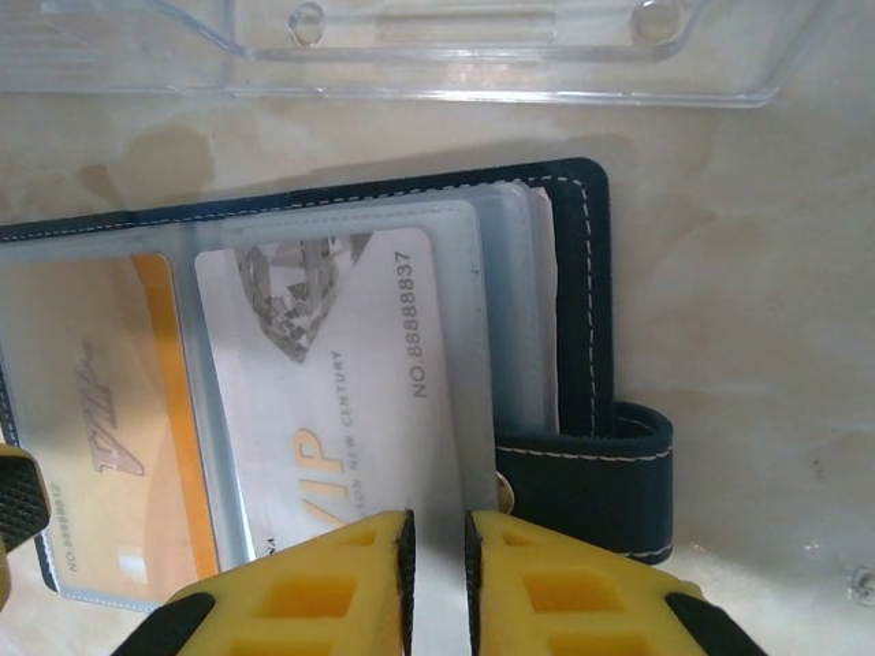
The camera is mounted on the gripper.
Query: Where do I need to move, side to side and up and down, to be pointing at the card holder at pixel column 581, row 287 (centimeters)?
Result: 2 centimeters right and 4 centimeters up.
Query: What distance separates the pale card at pixel column 356, row 356 from the camera (centimeters)?
Result: Around 9 centimeters.
Query: How far forward must the end effector still travel before its fingertips draw even with the yellow-orange card at pixel column 116, row 451 (centimeters)?
Result: Around 3 centimeters.
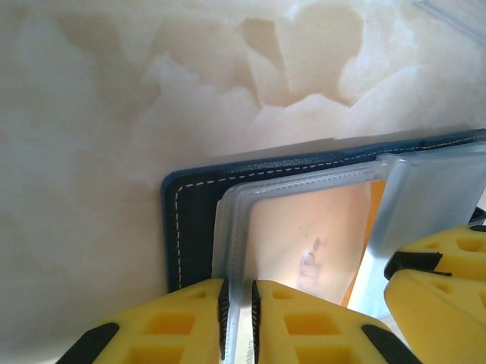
Query: Where do I need to move, side to side and up and down, to be pointing at the card holder at pixel column 189, row 219 (centimeters)?
Result: 1 centimeter left and 3 centimeters up.
Query: What distance separates the card holder at pixel column 189, row 219 from the camera (centimeters)?
Result: Around 8 centimeters.
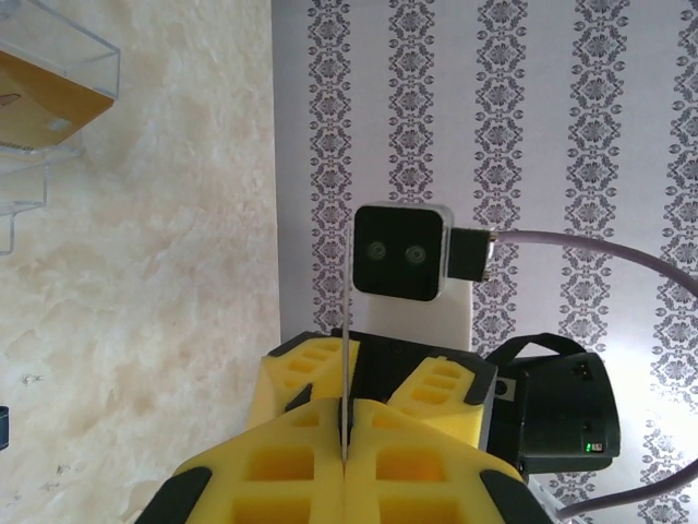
Query: Where do I need to move, side to side and up and down, to be pointing at the orange card at pixel column 44, row 103 (centimeters)?
Result: 12 centimeters left and 6 centimeters up.
Query: What distance separates the orange card at pixel column 44, row 103 from the camera (centimeters)?
Result: Around 17 centimeters.
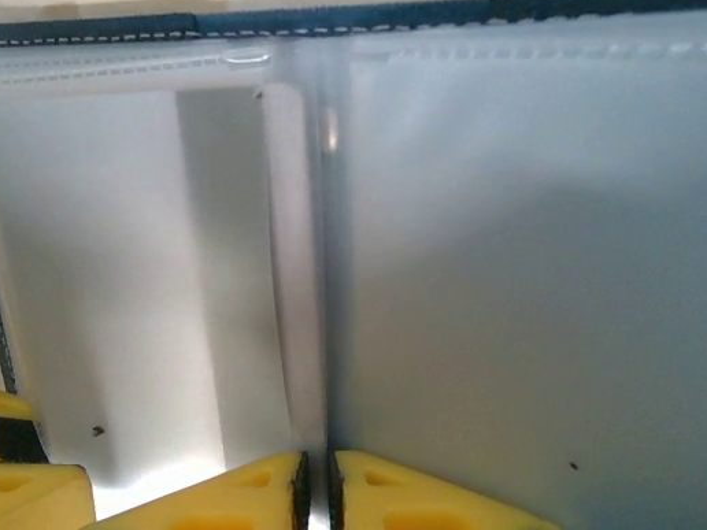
Query: Where do I need to move, side to side and up and down, to be pointing at the card holder at pixel column 85, row 28 (centimeters)?
Result: 4 centimeters left and 7 centimeters up.
Query: What distance separates the card holder at pixel column 85, row 28 from the camera (centimeters)?
Result: Around 9 centimeters.
